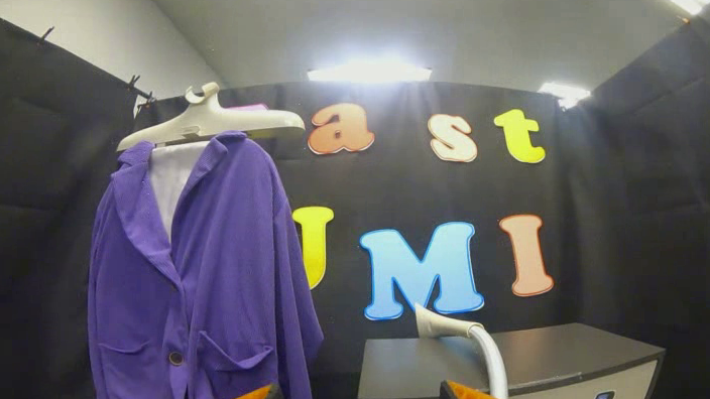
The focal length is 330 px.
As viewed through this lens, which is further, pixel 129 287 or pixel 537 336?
pixel 537 336

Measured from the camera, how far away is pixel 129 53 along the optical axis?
1.774 m

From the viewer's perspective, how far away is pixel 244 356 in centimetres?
37.5

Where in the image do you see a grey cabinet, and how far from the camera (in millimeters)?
(512, 356), 450 millimeters

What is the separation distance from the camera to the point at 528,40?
241.1cm

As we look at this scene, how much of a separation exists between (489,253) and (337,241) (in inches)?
18.72

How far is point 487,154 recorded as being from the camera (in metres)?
1.106

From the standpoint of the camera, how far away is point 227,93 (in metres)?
1.200

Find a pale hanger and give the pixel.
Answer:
(210, 122)

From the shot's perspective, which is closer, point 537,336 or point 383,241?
point 537,336

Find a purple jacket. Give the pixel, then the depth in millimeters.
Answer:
(205, 285), 403 millimeters

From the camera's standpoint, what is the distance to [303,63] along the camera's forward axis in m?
3.133

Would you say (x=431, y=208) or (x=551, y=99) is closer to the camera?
(x=431, y=208)

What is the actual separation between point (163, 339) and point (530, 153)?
49.21 inches

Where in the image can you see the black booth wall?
(664, 205)

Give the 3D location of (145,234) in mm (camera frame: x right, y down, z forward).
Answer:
(-320, 48, 432)

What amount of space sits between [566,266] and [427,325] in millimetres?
621

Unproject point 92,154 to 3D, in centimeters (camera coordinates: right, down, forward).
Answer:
(-102.9, -25.6, 99.4)

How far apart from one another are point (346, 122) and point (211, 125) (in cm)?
69.9

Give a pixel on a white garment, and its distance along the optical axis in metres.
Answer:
(170, 180), 0.503 metres

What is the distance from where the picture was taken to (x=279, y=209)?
18.99 inches

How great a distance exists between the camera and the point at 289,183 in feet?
3.537
